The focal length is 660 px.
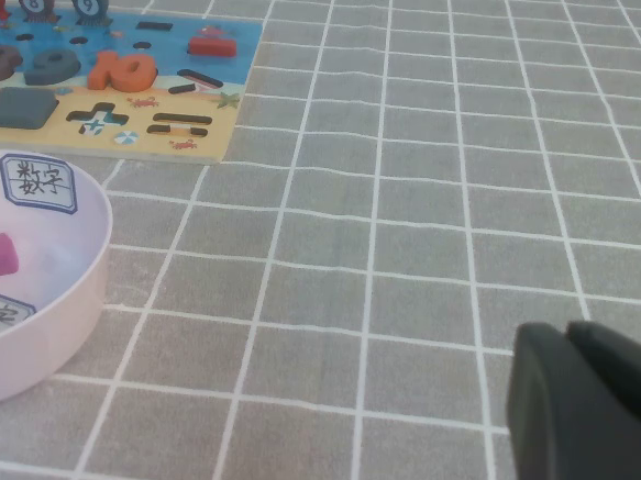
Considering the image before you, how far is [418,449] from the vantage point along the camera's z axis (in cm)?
24.9

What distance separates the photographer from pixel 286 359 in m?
0.281

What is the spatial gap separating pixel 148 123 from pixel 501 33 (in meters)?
0.288

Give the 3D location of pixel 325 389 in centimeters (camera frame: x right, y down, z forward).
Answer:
(0.2, 6.1, 26.9)

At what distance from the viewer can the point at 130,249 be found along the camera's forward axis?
33.7 centimetres

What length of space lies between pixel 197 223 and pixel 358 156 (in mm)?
109

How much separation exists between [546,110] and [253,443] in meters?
0.304

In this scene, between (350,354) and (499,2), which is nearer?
(350,354)

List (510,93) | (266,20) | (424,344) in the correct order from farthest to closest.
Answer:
(266,20)
(510,93)
(424,344)

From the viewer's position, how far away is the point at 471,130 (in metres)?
0.424

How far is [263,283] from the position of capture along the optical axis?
1.038 ft

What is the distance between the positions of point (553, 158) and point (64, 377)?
0.959 ft

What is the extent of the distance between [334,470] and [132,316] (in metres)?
0.118

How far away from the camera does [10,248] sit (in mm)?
315

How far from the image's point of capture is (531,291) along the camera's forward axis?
31.3 cm

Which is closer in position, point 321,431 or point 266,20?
point 321,431

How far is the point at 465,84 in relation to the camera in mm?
469

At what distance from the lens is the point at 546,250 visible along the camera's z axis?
33.5 cm

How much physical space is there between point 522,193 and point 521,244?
0.147ft

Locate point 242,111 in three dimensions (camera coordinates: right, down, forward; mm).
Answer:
(-51, -85, 437)

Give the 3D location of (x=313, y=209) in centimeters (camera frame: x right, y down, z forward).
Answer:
(-0.4, -1.7, 36.1)

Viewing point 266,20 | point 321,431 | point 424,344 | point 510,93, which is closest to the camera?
point 321,431

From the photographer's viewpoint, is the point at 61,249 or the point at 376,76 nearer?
the point at 61,249
